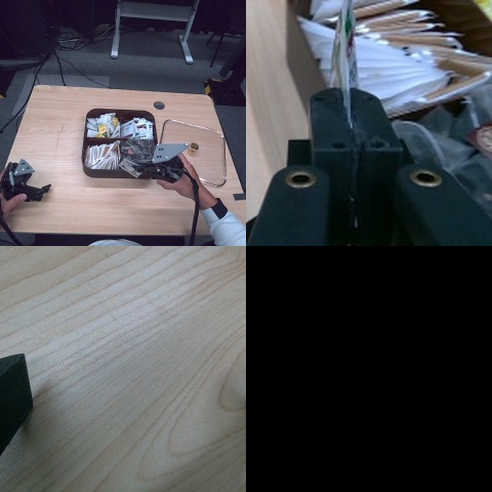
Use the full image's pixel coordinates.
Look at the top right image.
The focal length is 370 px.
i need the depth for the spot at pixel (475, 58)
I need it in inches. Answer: 8.9 inches
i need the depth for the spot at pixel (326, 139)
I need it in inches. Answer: 3.3 inches
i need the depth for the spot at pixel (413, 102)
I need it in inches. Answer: 8.0 inches
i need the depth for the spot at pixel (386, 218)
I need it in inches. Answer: 3.3 inches
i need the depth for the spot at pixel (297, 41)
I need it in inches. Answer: 8.4 inches
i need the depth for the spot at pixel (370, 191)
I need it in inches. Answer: 3.2 inches
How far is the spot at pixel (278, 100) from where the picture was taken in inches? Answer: 9.8 inches
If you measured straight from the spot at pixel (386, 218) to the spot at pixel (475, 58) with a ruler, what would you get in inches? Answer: 6.5 inches
